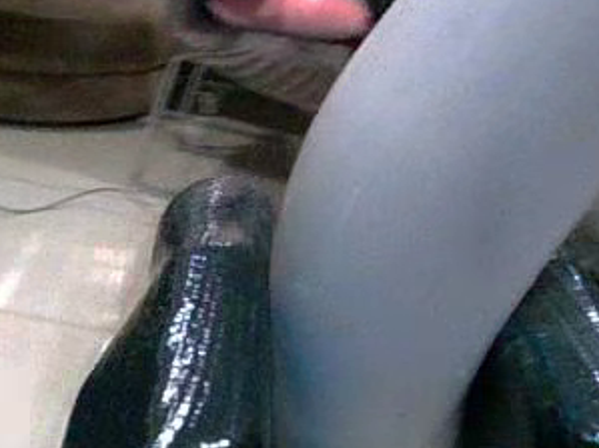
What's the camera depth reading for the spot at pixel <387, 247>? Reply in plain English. The spot at pixel <387, 247> sits about 6.6 cm away.
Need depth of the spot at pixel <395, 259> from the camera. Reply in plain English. About 6.6 cm.
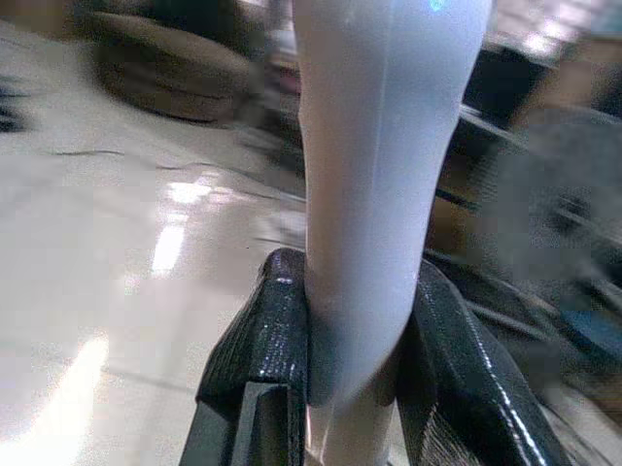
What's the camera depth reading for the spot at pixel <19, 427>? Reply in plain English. The spot at pixel <19, 427> sits about 64.0 cm away.
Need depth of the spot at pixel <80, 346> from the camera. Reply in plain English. About 78.7 cm.
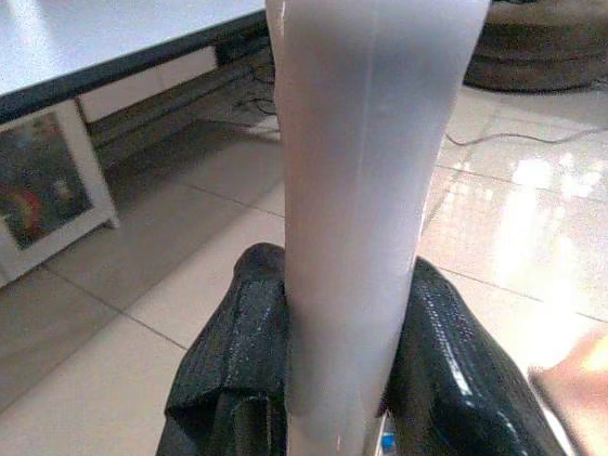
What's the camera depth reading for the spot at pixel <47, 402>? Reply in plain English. The spot at pixel <47, 402> sits about 86.3 cm away.
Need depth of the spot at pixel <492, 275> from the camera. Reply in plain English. About 109.7 cm.
